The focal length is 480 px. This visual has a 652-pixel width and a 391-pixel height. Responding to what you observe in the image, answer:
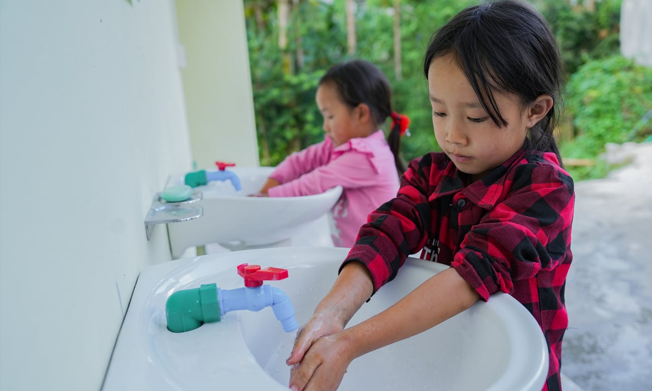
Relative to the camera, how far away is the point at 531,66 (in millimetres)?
704

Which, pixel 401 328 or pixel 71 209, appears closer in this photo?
pixel 71 209

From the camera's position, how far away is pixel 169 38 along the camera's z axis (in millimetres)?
1683

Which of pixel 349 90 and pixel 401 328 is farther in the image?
pixel 349 90

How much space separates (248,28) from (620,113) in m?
3.97

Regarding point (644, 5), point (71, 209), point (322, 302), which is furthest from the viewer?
point (644, 5)

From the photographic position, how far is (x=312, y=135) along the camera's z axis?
462 cm

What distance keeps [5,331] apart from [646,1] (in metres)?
6.12

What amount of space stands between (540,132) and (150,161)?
71cm

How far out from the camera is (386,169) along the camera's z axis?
145 centimetres

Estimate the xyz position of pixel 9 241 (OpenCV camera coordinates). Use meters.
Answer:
(-0.21, 0.03, 0.32)

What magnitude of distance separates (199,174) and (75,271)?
2.31 ft

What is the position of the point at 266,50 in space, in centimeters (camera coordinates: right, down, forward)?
(-54, -131, 436)

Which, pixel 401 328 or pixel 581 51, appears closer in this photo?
pixel 401 328

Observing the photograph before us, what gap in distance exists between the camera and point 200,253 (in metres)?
1.26

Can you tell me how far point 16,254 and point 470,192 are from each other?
0.63 meters

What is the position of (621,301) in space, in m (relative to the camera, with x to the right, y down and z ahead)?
(1.24, 0.44, 2.01)

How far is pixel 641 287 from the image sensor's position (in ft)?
6.94

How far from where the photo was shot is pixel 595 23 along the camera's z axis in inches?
220

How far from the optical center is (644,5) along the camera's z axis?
4934 millimetres

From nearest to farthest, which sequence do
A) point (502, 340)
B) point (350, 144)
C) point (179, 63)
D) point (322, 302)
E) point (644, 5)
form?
point (502, 340)
point (322, 302)
point (350, 144)
point (179, 63)
point (644, 5)

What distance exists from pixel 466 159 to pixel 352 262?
9.6 inches

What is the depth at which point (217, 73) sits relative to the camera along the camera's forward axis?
8.30 ft
